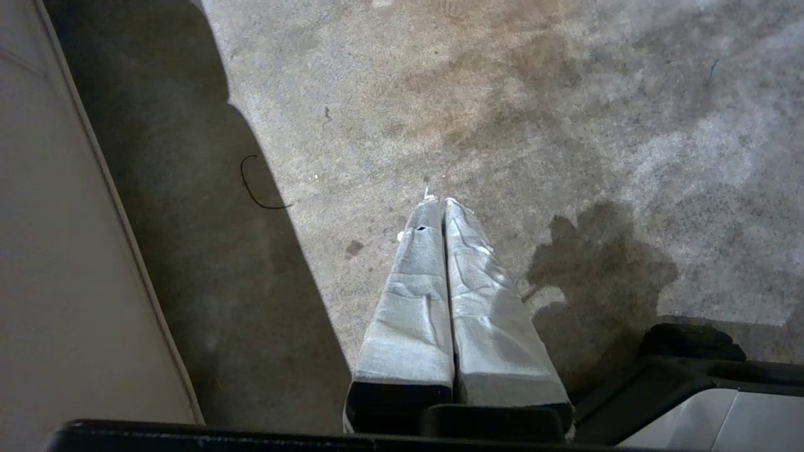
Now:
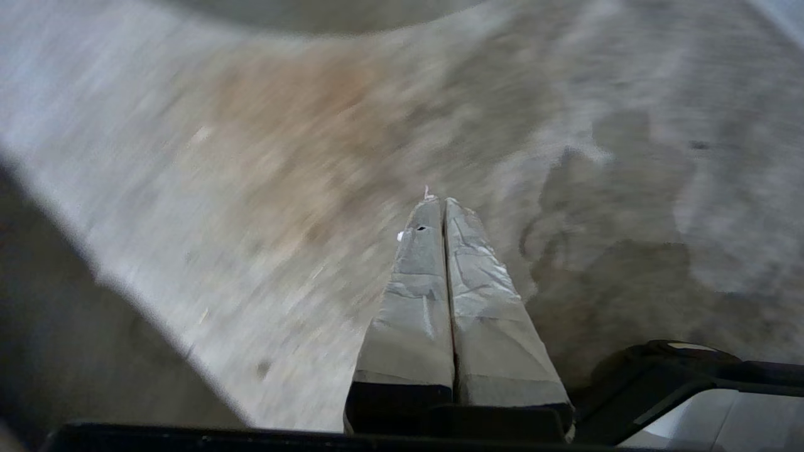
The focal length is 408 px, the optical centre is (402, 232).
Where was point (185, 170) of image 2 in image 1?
[350, 32]
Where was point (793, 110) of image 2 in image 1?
out of view
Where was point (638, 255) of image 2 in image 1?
[753, 272]
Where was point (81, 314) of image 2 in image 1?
[197, 134]
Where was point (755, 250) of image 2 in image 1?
out of view
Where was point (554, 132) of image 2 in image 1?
[719, 126]
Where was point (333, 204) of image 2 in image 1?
[482, 117]
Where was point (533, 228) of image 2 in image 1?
[663, 210]
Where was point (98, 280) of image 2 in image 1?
[225, 107]
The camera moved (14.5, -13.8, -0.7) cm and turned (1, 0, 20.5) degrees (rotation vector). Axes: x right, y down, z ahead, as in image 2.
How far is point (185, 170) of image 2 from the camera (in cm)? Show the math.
Same point in image 1: (350, 32)
Lens distortion: small
Without the rotation = (350, 32) rotated by (-1, 0, -20.5) degrees = (285, 71)
Parallax in x = 285 - 185 = 100 px
Pixels from centre = 285 - 402 = -117 px
Depth = (focal length * move right - pixels from centre * move ahead) / parallax = (408 * 14.5 - (-117) * (-0.7)) / 100 = (5916 - 81.9) / 100 = 5834.1 / 100 = 58.3 cm
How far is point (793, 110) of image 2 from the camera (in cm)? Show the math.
Same point in image 1: out of view, so can't triangulate
Depth: about 54.5 cm
